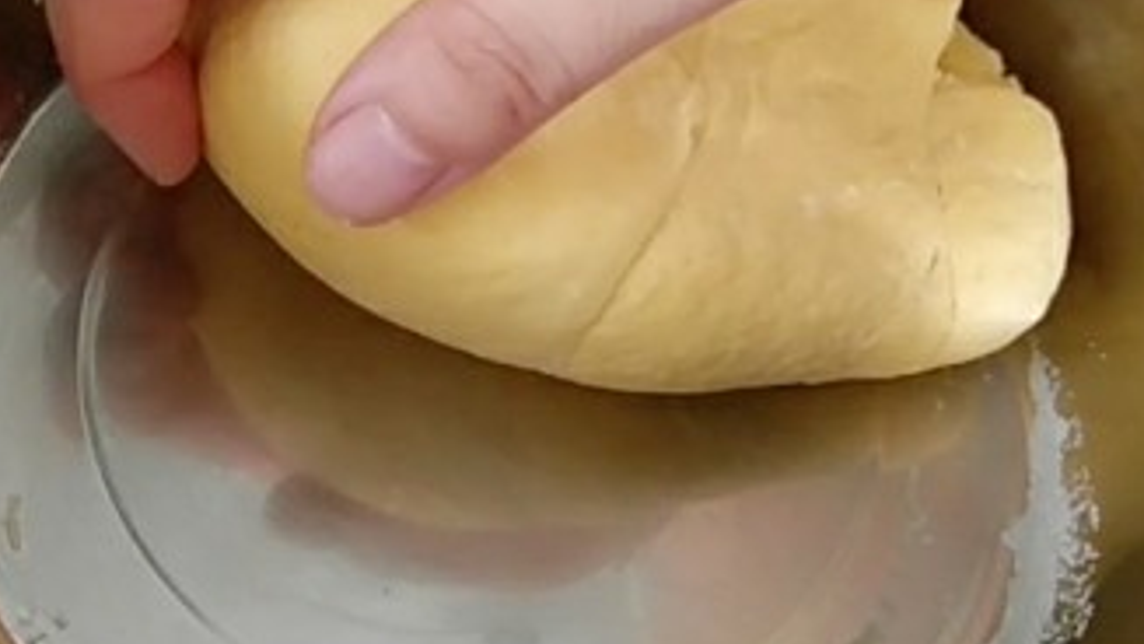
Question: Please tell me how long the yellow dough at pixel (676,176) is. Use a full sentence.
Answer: The longest visible dimension of the yellow dough at pixel (676,176) is 4.9 in.

